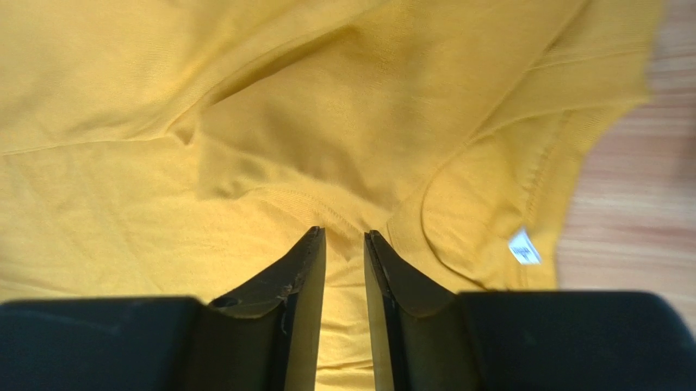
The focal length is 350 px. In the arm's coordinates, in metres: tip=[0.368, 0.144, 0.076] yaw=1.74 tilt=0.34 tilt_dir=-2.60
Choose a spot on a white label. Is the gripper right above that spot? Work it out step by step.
White label: pixel (523, 250)
Where the gripper would land: (354, 176)
Offset right in the picture ≈ 0.090 m
Offset up in the picture ≈ -0.029 m
Picture right, in the arm's axes = (cos(yaw), sin(yaw)) = (cos(1.74), sin(1.74)) = (-0.168, 0.986)
Picture up, in the arm's axes = (-sin(yaw), cos(yaw)) = (-0.986, -0.168)
Move = offset right × picture right + offset up × picture up = 0.090 × (-0.168, 0.986) + (-0.029) × (-0.986, -0.168) = (0.013, 0.094) m
Goal = tip + move = (0.368, 0.144) + (0.013, 0.094) = (0.381, 0.238) m
Distance to move = √(0.013² + 0.094²) = 0.095 m
Lined up (within 0.02 m)? 0.095 ≥ 0.02, so no
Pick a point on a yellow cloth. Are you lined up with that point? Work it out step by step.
Yellow cloth: pixel (221, 124)
Where the gripper would land: (354, 176)
Offset right in the picture ≈ -0.067 m
Offset up in the picture ≈ 0.032 m
Picture right, in the arm's axes = (cos(yaw), sin(yaw)) = (cos(1.74), sin(1.74)) = (-0.168, 0.986)
Picture up, in the arm's axes = (-sin(yaw), cos(yaw)) = (-0.986, -0.168)
Move = offset right × picture right + offset up × picture up = -0.067 × (-0.168, 0.986) + 0.032 × (-0.986, -0.168) = (-0.020, -0.071) m
Goal = tip + move = (0.368, 0.144) + (-0.020, -0.071) = (0.348, 0.073) m
Distance to move = √((-0.020)² + (-0.071)²) = 0.074 m
Lined up (within 0.02 m)? 0.074 ≥ 0.02, so no
